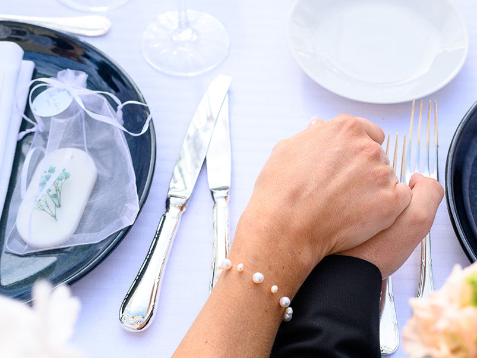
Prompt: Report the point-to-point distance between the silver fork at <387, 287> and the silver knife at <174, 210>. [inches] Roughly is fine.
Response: roughly 7 inches

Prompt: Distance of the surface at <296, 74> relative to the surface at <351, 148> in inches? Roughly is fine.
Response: I'd say 5 inches.

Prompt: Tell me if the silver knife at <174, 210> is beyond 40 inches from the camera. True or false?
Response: False

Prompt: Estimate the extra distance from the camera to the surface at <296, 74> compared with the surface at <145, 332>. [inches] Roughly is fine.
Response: Roughly 6 inches.

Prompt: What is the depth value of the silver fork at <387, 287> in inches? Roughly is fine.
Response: Close to 26 inches.

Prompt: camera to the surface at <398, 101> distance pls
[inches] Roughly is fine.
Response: Somewhere near 29 inches.

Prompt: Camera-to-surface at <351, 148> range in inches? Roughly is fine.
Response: Looks like 27 inches.

